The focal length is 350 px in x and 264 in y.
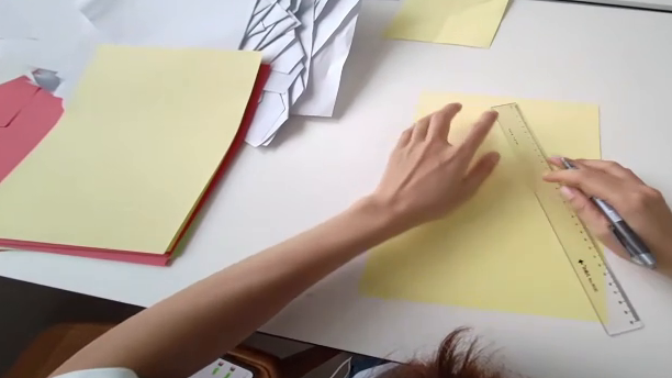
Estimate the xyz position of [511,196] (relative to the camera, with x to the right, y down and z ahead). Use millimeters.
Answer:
(165, 12, 308)

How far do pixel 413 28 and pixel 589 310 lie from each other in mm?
486

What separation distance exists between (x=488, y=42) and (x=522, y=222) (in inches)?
12.50

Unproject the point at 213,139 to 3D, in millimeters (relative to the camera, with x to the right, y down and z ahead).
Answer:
(-122, -72, 442)

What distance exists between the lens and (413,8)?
464 mm

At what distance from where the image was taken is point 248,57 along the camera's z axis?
0.451 metres

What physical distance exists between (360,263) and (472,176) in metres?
0.147

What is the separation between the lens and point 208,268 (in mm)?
395

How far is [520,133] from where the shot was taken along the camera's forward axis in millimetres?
332

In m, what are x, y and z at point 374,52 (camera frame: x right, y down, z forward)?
(0.046, -0.236, 0.450)

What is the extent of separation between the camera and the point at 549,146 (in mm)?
311

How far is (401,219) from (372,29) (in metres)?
0.373

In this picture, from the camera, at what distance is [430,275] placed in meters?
0.306

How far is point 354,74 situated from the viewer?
17.49 inches

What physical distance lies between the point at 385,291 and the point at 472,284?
76 millimetres

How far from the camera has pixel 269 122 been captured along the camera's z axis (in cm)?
43.1

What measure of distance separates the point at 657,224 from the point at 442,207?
0.169 meters

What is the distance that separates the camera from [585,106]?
31.9 centimetres
